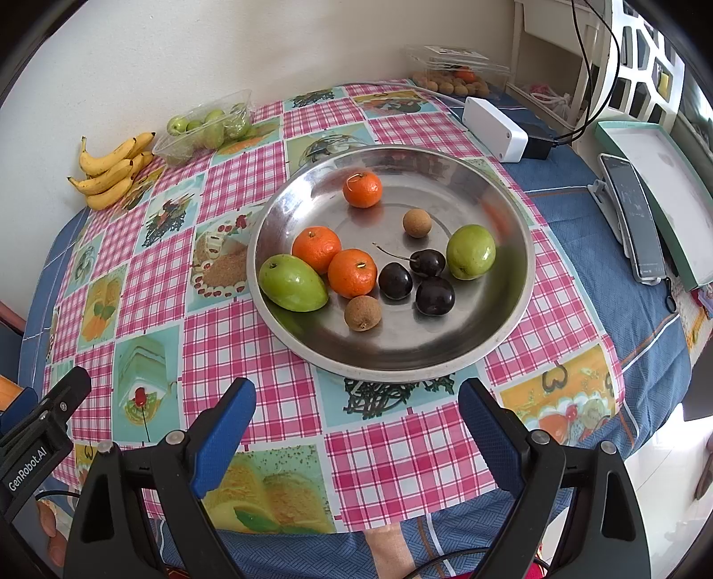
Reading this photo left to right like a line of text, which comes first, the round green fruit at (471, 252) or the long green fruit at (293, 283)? the long green fruit
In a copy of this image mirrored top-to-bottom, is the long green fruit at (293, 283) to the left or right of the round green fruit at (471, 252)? left
